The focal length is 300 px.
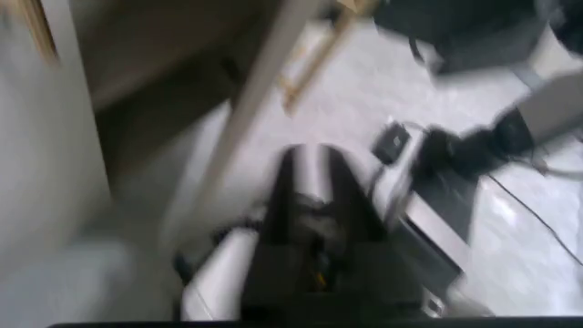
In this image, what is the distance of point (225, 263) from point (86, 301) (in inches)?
12.54

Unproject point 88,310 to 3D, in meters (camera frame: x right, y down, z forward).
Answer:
(-0.400, 0.280, 0.579)

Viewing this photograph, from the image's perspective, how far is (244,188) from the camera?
0.847 metres

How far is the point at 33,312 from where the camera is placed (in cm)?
54.3

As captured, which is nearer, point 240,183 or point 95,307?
point 95,307

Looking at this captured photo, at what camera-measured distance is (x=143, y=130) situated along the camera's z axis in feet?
2.033

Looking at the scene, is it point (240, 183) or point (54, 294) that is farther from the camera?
point (240, 183)

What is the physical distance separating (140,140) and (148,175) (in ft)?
0.558

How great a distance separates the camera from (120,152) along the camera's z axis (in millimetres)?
589

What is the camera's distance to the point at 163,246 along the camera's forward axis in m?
0.691

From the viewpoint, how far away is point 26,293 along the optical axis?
1.801ft

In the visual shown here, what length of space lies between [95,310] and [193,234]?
0.797 feet

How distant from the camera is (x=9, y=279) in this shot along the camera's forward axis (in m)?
0.548

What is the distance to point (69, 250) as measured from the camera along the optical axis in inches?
23.96

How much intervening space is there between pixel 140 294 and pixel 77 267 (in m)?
0.137

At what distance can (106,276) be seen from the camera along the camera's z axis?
2.022ft

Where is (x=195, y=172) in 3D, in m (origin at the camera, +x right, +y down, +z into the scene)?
(-0.261, 0.010, 0.812)

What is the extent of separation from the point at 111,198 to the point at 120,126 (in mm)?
194

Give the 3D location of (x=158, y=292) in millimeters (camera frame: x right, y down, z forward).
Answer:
(-291, 273, 645)

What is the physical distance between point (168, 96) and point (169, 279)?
41.5cm
